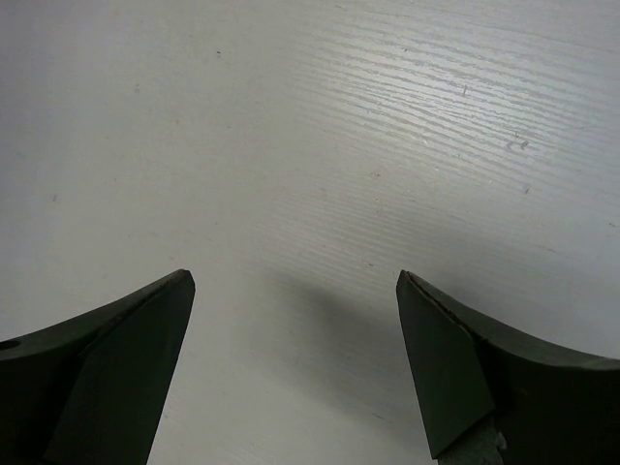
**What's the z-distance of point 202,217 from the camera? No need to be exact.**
It's about 10 in away.

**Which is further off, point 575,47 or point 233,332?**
That's point 233,332.

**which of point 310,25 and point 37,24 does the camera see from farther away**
The more distant is point 37,24.

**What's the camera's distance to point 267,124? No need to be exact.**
Maybe 9 in.

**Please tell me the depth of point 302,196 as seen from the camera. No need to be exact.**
About 9 in.

